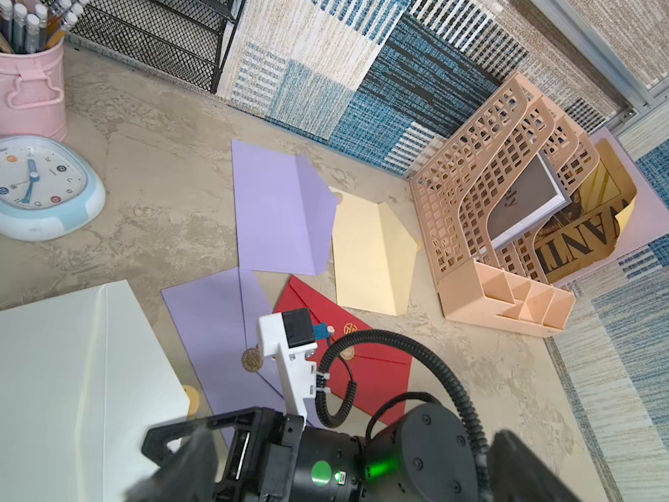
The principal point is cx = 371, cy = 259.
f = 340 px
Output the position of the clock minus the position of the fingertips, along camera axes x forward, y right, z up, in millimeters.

219, -306, 107

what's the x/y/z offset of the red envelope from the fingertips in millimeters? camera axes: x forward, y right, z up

382, 29, -93

